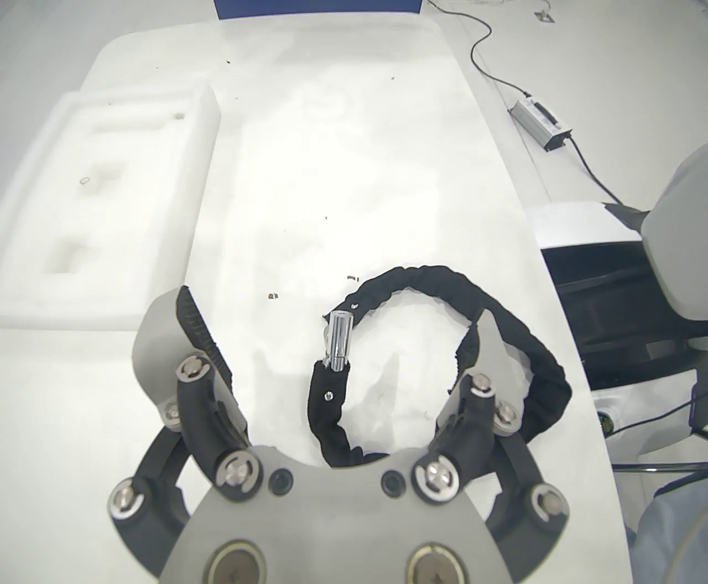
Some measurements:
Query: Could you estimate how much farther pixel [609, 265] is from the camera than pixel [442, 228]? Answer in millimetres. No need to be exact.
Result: Roughly 286 millimetres
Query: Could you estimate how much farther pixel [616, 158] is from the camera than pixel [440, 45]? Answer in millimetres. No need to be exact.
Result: Roughly 754 millimetres
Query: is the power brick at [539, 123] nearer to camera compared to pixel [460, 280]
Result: No
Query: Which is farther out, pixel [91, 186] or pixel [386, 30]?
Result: Pixel [386, 30]
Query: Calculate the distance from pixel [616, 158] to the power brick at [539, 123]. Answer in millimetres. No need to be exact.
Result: Roughly 461 millimetres
